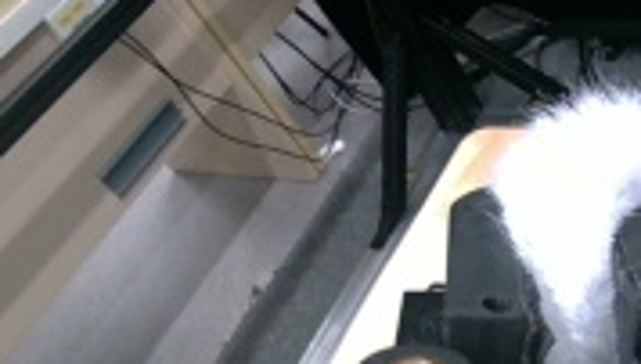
The distance between the camera and pixel (570, 16) comes out to 1.66 m.
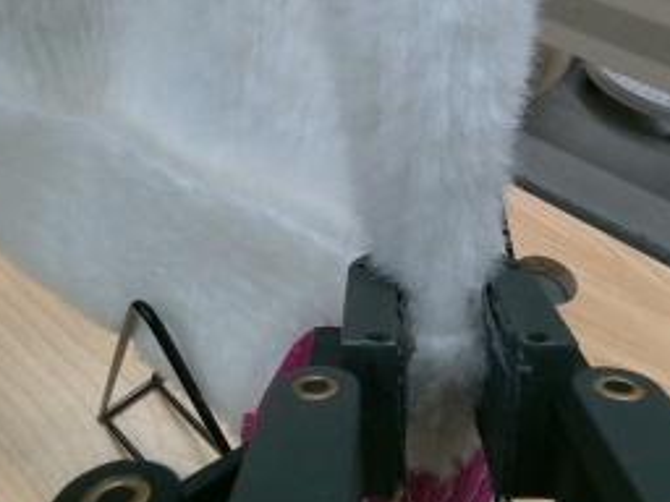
The distance between the camera and pixel (171, 111) comes out to 0.16 m.
